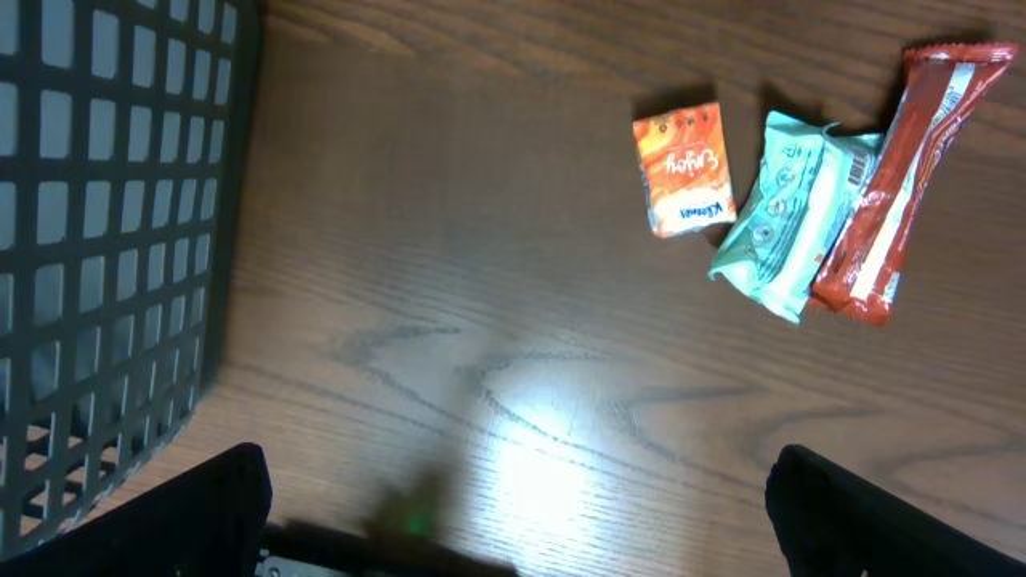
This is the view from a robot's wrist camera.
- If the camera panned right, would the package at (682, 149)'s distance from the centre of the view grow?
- No.
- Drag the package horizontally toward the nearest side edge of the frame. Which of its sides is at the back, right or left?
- Left.
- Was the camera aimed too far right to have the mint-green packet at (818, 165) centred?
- No.
